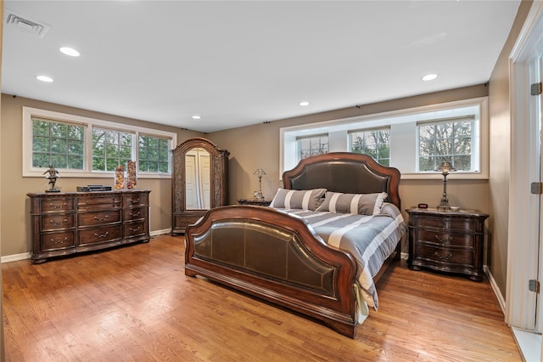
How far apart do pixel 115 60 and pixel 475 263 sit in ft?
14.7

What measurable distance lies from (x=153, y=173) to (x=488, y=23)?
214 inches

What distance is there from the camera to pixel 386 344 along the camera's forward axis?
5.97 ft

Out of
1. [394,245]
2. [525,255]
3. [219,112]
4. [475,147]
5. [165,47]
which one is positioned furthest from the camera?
[219,112]

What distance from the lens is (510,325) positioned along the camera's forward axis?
1983 millimetres

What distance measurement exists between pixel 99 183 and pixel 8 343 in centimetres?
314

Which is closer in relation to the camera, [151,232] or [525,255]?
[525,255]

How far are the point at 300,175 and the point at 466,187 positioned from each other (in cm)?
238

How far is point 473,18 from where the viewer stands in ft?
6.51

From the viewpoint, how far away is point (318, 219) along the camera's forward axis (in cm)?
299

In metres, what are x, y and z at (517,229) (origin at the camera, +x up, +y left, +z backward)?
(-0.37, -1.88, -1.94)

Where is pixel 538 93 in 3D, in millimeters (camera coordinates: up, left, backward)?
(647, -1986, -1889)

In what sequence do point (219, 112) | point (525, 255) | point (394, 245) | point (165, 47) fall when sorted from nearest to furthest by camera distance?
1. point (525, 255)
2. point (165, 47)
3. point (394, 245)
4. point (219, 112)

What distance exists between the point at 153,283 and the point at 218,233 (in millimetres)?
930

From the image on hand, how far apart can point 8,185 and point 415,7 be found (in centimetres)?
530

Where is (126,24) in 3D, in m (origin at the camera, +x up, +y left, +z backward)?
(1.27, 1.17, -2.05)

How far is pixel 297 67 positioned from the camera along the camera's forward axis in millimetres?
2805

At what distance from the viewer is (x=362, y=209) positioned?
3.42 meters

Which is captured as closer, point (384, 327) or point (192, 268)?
point (384, 327)

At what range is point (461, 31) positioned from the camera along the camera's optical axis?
84.4 inches

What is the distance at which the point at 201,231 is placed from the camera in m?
3.04

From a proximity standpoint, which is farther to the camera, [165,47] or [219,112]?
[219,112]

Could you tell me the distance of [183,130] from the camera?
584 centimetres
